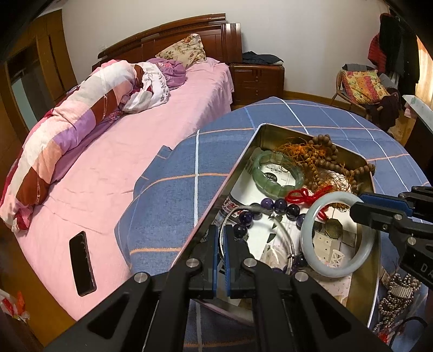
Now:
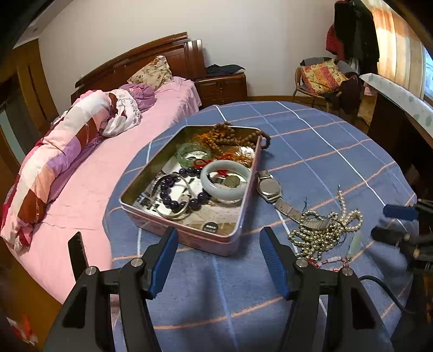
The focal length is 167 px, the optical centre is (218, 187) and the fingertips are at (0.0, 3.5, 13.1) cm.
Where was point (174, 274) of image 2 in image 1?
out of view
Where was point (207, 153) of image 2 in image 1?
[293, 172]
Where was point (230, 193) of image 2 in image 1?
[353, 263]
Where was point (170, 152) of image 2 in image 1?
[243, 162]
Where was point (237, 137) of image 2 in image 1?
[341, 163]
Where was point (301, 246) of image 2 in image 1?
[385, 315]
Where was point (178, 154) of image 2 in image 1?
[256, 168]
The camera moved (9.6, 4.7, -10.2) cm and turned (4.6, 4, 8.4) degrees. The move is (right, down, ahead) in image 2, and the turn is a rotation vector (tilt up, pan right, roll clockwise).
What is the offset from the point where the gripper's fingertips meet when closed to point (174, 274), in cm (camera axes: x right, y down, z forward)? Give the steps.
In image 1: out of view, so can't triangulate
Depth by eye: about 15.9 cm
Right of the camera: about -4.8 cm
Down from the camera: about 9.5 cm
From the fingertips = (right, down, depth) - fingertips = (-4.8, 9.5, 15.9) - (0.0, 3.5, 13.1) = (-4.8, 6.0, 2.8) cm
Between the fingers? no
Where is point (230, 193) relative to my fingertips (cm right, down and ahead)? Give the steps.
In image 1: (353, 263)
Lens distortion: too large to triangulate
Depth by eye: about 20.4 cm
Right of the camera = (x - centre x) * depth / focal length = (230 - 218) * 20.4 / 167 = 1.5 cm
Down from the camera = (y - centre y) * depth / focal length = (193 - 187) * 20.4 / 167 = 0.7 cm
From the fingertips = (right, down, depth) - fingertips = (1.5, 0.7, 20.4) - (0.0, 3.5, 13.1) = (1.5, -2.8, 7.3) cm
Between the fingers? no
